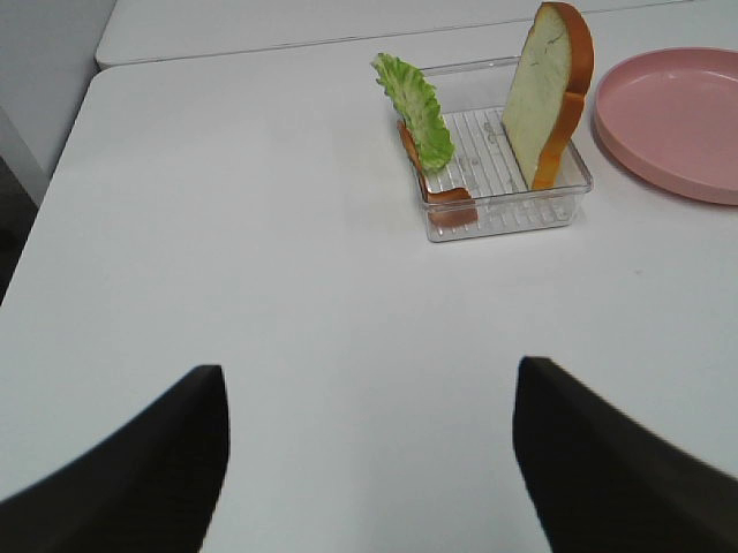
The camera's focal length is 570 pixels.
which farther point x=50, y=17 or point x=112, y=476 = point x=50, y=17
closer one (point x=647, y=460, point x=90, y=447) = point x=647, y=460
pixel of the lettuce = x=416, y=111
